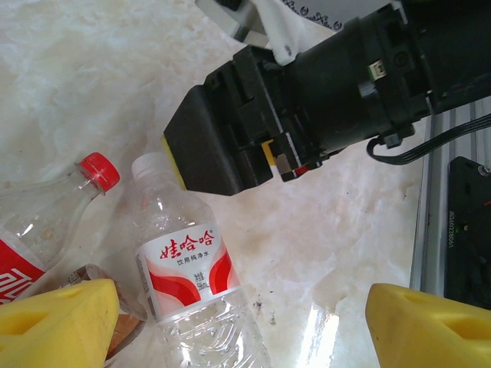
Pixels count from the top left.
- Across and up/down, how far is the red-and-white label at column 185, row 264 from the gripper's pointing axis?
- left: 0.036 m and down: 0.055 m
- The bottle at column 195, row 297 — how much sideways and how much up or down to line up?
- left: 0.029 m and down: 0.068 m
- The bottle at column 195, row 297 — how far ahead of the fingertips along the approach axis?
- 0.065 m
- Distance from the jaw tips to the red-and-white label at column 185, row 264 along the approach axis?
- 0.079 m
